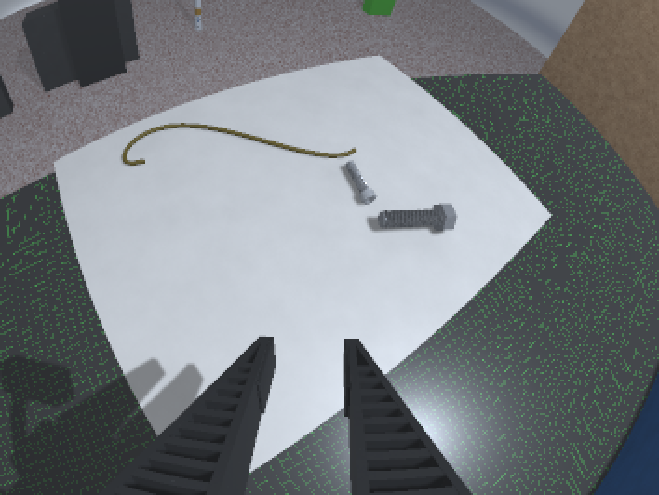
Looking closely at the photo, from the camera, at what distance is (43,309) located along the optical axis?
0.27 metres

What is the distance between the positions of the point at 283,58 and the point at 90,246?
6.757 feet

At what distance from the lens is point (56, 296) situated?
276mm

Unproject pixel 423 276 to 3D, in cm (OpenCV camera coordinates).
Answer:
(10.4, 3.2, 37.4)

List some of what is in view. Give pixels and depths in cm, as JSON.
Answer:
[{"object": "bolt", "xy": [419, 218], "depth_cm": 38.6}]

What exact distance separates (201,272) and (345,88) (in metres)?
0.38

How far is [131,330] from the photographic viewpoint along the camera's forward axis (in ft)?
0.92

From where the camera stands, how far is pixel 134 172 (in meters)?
0.37

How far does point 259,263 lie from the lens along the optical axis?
34.3 centimetres

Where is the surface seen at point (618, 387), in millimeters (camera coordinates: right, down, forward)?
(422, 199, 351)

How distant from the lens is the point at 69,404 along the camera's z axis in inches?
9.10

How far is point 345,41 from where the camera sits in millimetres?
2258

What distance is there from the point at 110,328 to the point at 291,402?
0.18 m

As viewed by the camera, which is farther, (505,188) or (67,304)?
(505,188)

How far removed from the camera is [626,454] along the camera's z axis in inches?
11.18

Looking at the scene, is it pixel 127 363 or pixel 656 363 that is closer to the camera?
pixel 127 363

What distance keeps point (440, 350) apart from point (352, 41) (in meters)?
2.55
